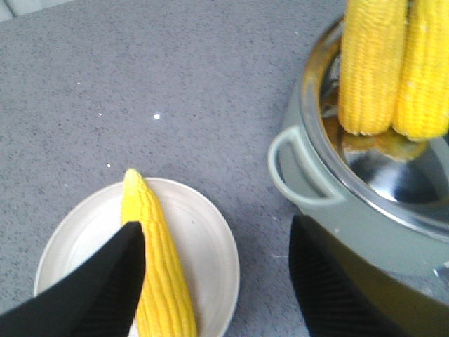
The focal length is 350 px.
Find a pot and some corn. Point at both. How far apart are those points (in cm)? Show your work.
Pot: at (381, 200), depth ≈ 24.7 cm
Corn: at (373, 40), depth ≈ 28.1 cm
Gap across the image ≈ 12.4 cm
Depth gap = 28.1 − 24.7 = 3.4 cm
Total distance = √(gap across the image² + depth gap²) = √(12.4² + 3.4²) = 12.9 cm
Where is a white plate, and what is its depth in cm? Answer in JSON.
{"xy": [203, 238], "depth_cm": 36.4}
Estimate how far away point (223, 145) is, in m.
0.423
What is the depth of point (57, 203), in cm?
40.5
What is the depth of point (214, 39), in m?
0.496
